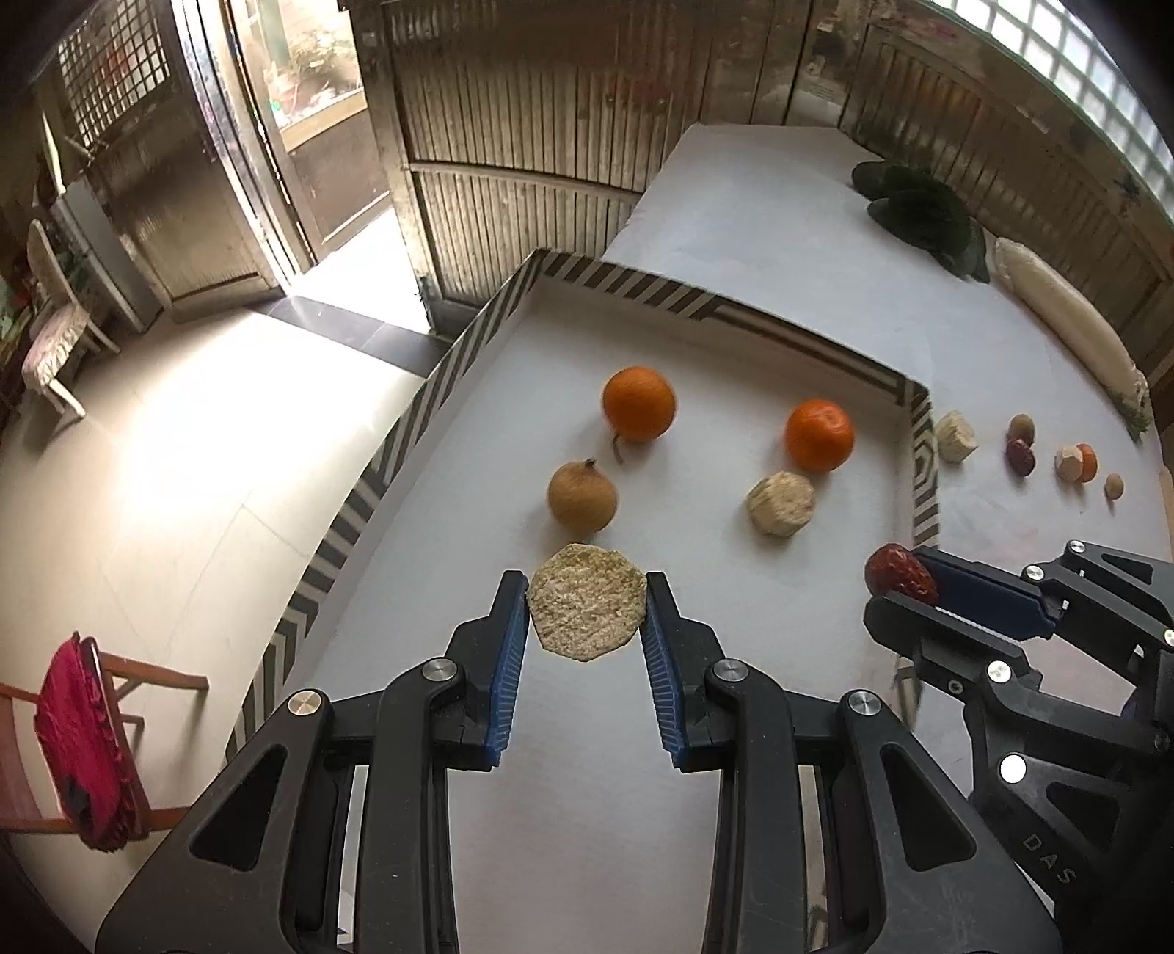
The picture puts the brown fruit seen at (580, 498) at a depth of 164 millimeters.
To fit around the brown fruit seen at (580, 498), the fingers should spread 24 millimeters.
